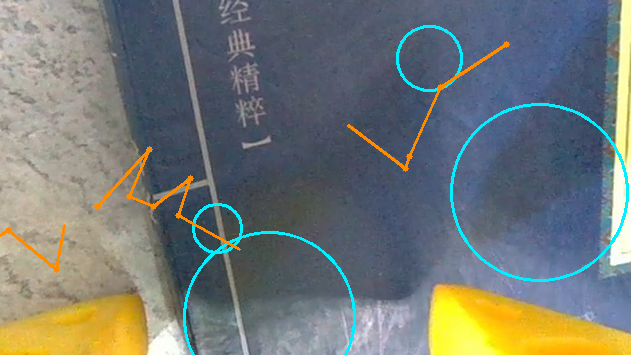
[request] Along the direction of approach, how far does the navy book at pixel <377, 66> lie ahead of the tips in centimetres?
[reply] 1.3
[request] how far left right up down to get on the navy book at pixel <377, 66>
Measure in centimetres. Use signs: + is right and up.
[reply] +1.5, +4.2
